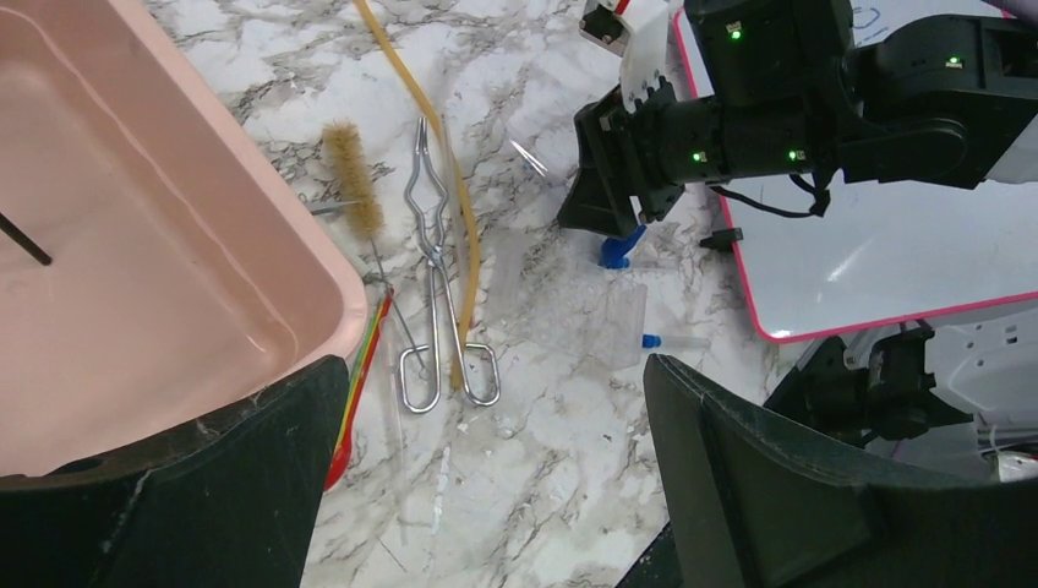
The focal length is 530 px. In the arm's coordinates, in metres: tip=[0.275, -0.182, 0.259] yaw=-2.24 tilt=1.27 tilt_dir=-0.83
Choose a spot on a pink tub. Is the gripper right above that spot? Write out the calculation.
Pink tub: pixel (147, 244)
Spot straight below the gripper: (343, 444)
Error right in the image ~ -0.132 m
Error up in the image ~ 0.114 m
Image right, in the arm's axes = (cos(yaw), sin(yaw)) = (cos(-2.24), sin(-2.24)) = (-0.620, -0.784)
Image up, in the arm's axes = (-sin(yaw), cos(yaw)) = (0.784, -0.620)
Move = error right * image right + error up * image up = -0.132 * (-0.620, -0.784) + 0.114 * (0.784, -0.620) = (0.171, 0.033) m
New position = tip + move = (0.275, -0.182) + (0.171, 0.033) = (0.446, -0.149) m
Distance to move = sqrt(0.171**2 + 0.033**2) = 0.174 m
Lined up (within 0.02 m)? 0.174 >= 0.02, so no
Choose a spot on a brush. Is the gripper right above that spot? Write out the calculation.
Brush: pixel (353, 177)
Spot straight below the gripper: (343, 444)
Error right in the image ~ -0.016 m
Error up in the image ~ 0.195 m
Image right, in the arm's axes = (cos(yaw), sin(yaw)) = (cos(-2.24), sin(-2.24)) = (-0.620, -0.784)
Image up, in the arm's axes = (-sin(yaw), cos(yaw)) = (0.784, -0.620)
Move = error right * image right + error up * image up = -0.016 * (-0.620, -0.784) + 0.195 * (0.784, -0.620) = (0.163, -0.108) m
New position = tip + move = (0.275, -0.182) + (0.163, -0.108) = (0.438, -0.290) m
Distance to move = sqrt(0.163**2 + (-0.108)**2) = 0.196 m
Lined up (within 0.02 m)? 0.196 >= 0.02, so no
